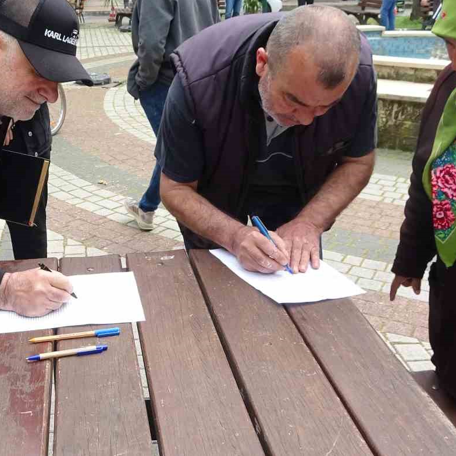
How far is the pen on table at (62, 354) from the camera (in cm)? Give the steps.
Endpoints: (26, 359), (108, 347)
Real size ≈ 19.9 cm
Size in pixels = √((108 - 26)² + (359 - 347)²) = 83 px
Focal length ≈ 630 px
Depth = focal length × real size / size in pixels = 630 × 19.9 / 83 = 151.0 cm
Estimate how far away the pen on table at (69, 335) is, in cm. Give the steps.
Endpoints: (29, 341), (120, 330)
Real size ≈ 23.3 cm
Size in pixels = √((120 - 29)² + (341 - 330)²) = 92 px
Depth = focal length × real size / size in pixels = 630 × 23.3 / 92 = 159.6 cm
